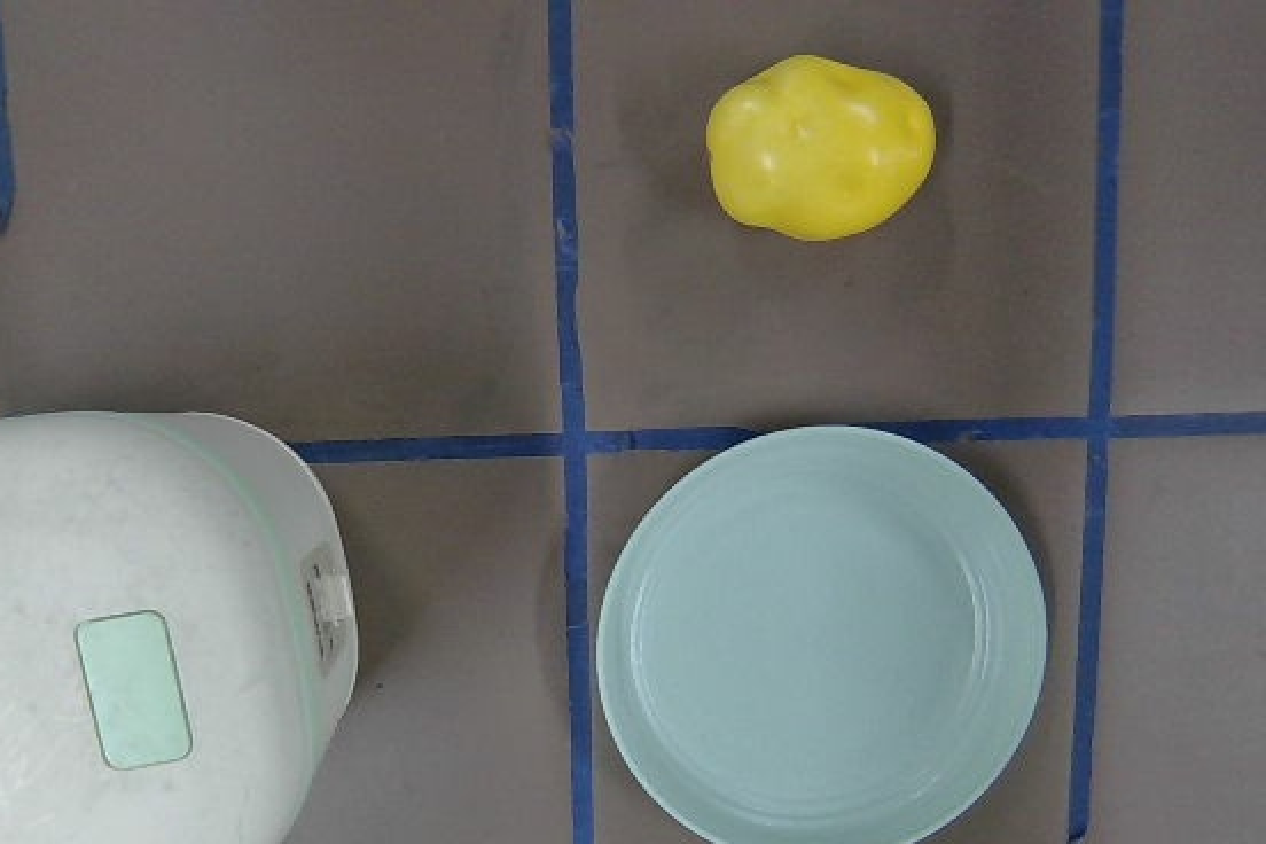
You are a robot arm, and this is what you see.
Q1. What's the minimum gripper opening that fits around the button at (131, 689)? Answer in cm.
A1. Maybe 2.6 cm.

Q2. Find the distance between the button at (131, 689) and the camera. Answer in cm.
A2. About 30.5 cm.

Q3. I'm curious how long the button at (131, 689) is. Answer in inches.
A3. 1.7 in end to end.

